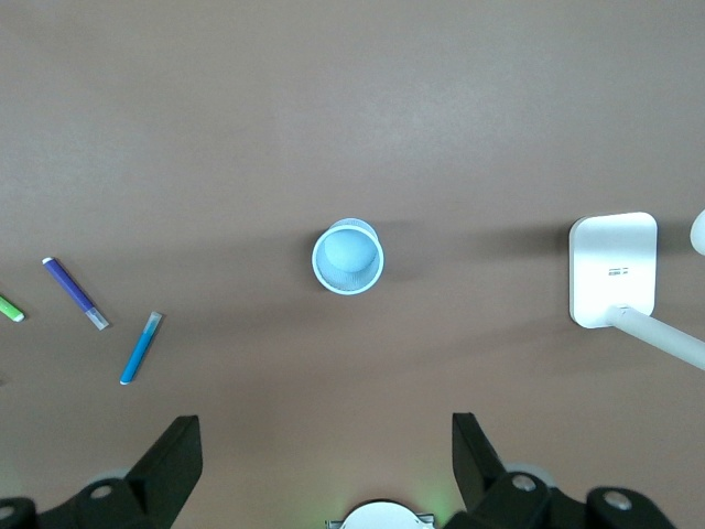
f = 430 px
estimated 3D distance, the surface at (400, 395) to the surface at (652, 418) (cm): 40.7
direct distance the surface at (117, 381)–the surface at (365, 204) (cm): 48.8
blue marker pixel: (141, 348)
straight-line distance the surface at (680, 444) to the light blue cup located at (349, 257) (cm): 61.8
